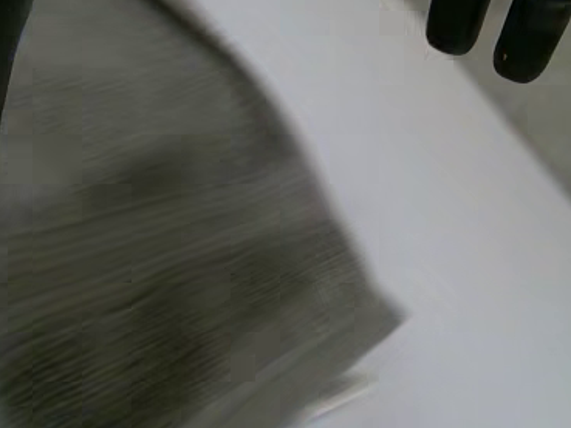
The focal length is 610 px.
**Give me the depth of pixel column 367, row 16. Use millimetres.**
570

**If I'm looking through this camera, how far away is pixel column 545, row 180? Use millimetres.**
618

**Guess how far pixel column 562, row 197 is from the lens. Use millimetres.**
621

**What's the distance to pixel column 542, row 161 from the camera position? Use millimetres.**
633

